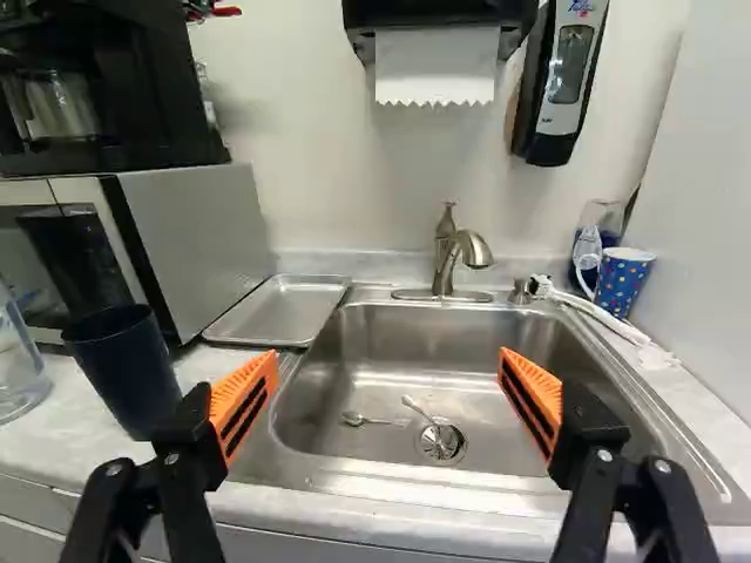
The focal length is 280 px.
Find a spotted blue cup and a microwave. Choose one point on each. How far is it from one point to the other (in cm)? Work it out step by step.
Spotted blue cup: pixel (624, 269), depth ≈ 56.2 cm
Microwave: pixel (173, 239), depth ≈ 47.0 cm
Gap in the image plane ≈ 84.7 cm
Depth gap = 56.2 - 47.0 = 9.2 cm
Total distance = √(gap in the image plane² + depth gap²) = √(84.7² + 9.2²) = 85.2 cm
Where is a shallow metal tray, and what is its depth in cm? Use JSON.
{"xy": [285, 313], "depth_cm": 65.9}
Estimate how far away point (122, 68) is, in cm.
43.9
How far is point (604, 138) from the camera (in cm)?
62.5
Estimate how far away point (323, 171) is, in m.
0.733
